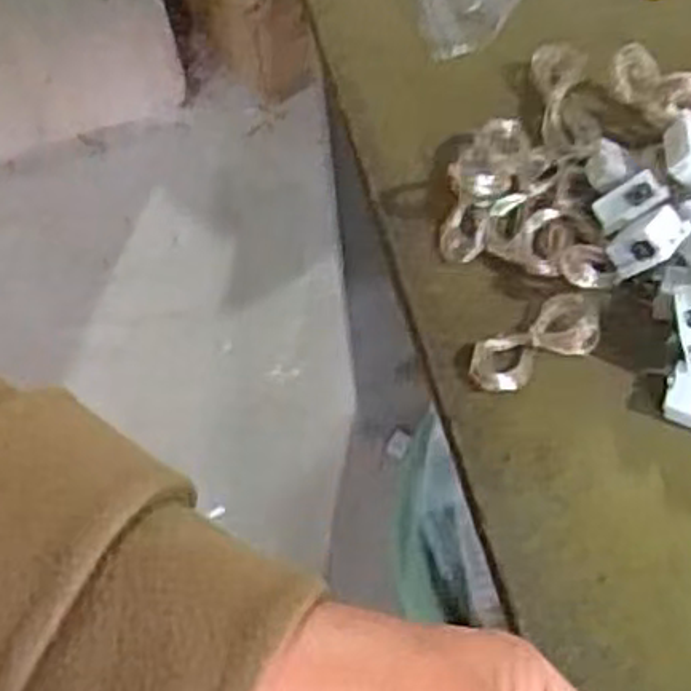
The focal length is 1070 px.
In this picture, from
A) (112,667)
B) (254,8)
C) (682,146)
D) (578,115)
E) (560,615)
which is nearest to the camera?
(112,667)

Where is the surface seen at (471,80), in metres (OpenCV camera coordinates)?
(0.053, -0.110, 0.450)

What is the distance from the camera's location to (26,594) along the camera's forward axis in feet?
0.832

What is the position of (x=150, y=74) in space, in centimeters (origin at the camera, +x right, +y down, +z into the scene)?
(-22.7, -31.7, 129.9)

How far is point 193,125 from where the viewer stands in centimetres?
135.0

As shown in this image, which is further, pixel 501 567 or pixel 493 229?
pixel 493 229

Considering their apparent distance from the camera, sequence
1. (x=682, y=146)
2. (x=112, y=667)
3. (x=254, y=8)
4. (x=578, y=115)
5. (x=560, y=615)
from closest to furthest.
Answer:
(x=112, y=667)
(x=560, y=615)
(x=682, y=146)
(x=578, y=115)
(x=254, y=8)

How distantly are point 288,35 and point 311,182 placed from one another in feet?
0.547

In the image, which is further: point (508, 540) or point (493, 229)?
point (493, 229)

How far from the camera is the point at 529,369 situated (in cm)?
38.4

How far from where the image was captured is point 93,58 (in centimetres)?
123.8

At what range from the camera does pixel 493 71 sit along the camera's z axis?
45.3 cm

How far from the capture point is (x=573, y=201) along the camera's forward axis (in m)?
0.400

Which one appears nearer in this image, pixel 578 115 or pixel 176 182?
pixel 578 115

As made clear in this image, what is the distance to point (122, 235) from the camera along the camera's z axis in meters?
1.306

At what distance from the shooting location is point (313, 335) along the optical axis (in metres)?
1.215

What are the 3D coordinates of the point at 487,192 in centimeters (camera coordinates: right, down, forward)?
(5.3, -5.7, 39.8)

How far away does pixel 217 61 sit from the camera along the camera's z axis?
1.345 metres

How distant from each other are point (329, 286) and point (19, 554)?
0.970m

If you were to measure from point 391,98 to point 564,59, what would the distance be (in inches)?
2.84

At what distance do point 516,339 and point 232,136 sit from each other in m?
1.007

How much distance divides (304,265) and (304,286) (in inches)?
0.97
